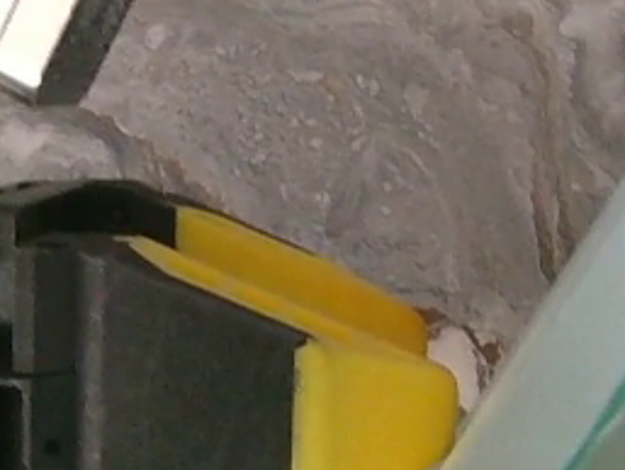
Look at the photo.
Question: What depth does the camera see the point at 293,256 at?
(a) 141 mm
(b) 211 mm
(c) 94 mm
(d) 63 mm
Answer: b

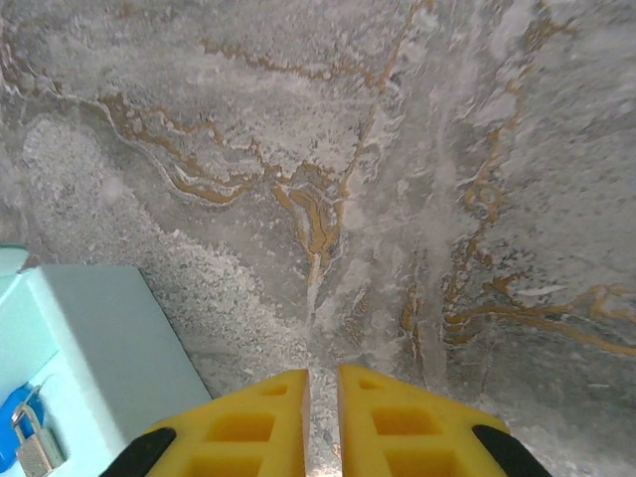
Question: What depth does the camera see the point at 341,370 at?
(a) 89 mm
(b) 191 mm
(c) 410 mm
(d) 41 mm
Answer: a

